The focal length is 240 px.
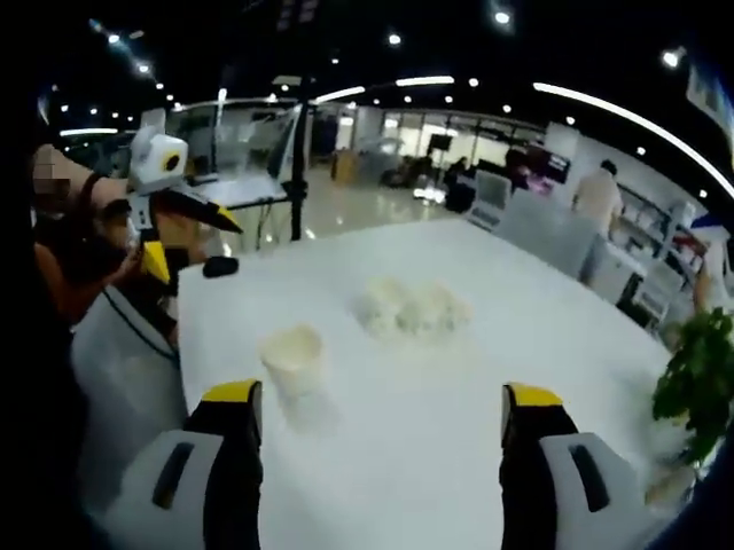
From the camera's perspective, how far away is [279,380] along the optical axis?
24.3 cm

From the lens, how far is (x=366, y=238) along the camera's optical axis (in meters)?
0.782

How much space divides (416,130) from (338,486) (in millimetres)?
6285

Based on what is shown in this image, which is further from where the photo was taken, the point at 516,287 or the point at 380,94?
the point at 380,94

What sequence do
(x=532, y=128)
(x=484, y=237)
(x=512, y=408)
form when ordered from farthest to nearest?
(x=532, y=128) > (x=484, y=237) > (x=512, y=408)

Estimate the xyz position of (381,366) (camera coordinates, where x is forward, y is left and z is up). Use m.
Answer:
(0.363, -0.003, -0.135)

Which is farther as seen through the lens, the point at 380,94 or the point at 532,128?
the point at 380,94

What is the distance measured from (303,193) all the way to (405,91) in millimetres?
5907

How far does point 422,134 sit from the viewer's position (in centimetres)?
509.8

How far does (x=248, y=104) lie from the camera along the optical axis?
415.9cm

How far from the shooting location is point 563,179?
84.78 inches

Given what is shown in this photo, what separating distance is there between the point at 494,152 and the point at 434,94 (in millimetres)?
2050

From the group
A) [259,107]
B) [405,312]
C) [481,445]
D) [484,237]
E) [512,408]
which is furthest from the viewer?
[259,107]

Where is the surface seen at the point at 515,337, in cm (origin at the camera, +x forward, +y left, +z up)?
(45.6, -29.2, -12.5)

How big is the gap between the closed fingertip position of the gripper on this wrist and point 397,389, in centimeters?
22.7

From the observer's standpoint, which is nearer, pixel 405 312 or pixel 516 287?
pixel 405 312

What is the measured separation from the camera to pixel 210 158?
440.3 cm

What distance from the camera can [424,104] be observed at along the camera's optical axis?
4713 mm

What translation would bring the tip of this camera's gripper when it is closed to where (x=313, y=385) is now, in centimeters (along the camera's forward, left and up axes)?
(13.5, 8.9, -7.1)

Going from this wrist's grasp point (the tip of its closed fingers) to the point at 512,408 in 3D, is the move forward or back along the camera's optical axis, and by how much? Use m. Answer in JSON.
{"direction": "back", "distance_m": 0.047}

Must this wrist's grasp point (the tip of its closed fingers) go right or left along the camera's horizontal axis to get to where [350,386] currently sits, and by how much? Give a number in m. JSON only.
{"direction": "left", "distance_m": 0.053}

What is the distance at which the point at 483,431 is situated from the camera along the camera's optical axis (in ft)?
0.892

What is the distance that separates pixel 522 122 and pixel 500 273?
5.415 meters

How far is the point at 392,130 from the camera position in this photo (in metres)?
5.174

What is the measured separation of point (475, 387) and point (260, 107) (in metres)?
6.718

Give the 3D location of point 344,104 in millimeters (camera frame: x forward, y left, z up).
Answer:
(4914, 870, 4363)

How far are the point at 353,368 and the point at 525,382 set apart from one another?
0.999ft
